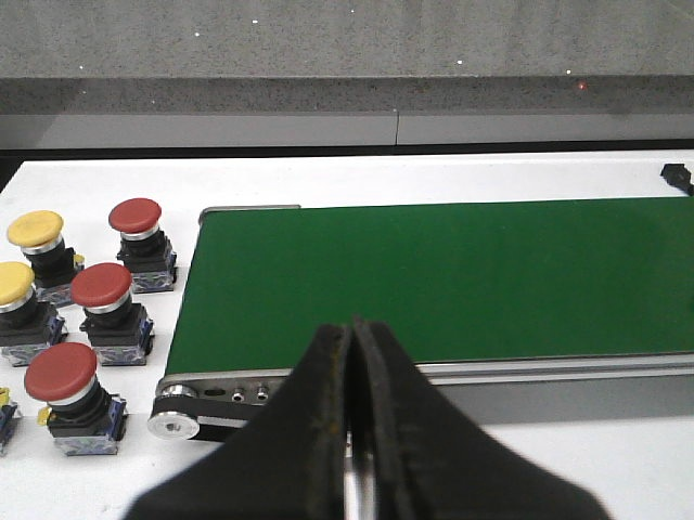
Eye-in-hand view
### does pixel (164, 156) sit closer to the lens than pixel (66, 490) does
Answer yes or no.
No.

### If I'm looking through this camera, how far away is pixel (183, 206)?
~53 cm.

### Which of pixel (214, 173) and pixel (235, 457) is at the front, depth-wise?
Pixel (235, 457).

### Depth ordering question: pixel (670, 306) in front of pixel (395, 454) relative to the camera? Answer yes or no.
No.

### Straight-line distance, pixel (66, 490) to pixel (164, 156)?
~37 cm.

